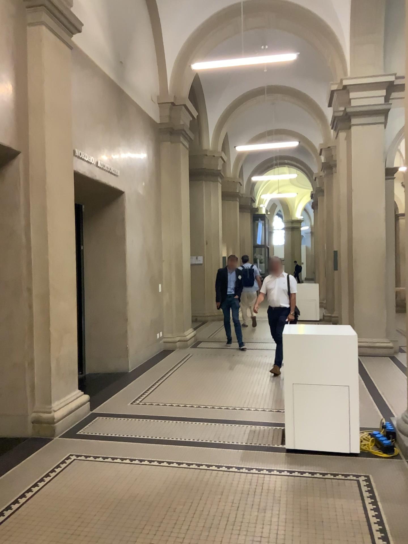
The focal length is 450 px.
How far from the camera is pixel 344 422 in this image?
3.72 meters

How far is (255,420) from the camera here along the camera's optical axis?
453 centimetres

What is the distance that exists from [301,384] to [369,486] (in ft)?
2.99

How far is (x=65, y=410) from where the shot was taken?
466cm

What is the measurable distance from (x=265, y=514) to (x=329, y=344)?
56.2 inches

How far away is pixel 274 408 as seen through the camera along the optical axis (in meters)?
4.85

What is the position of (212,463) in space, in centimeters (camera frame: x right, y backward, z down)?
(7, -362, 157)

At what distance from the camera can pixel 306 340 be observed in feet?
12.6

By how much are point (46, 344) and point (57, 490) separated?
1504 millimetres

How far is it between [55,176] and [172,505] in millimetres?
3117

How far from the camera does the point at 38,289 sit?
432 cm

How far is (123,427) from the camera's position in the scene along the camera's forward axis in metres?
4.41

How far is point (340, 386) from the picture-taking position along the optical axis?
12.3 feet

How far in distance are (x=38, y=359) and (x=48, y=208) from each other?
145 cm

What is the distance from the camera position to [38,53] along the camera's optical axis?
4.36 metres

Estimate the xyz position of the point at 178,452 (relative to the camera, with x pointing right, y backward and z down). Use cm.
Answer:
(-21, -382, 157)

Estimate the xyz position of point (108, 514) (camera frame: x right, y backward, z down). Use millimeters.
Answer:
(-610, -2924, 1597)
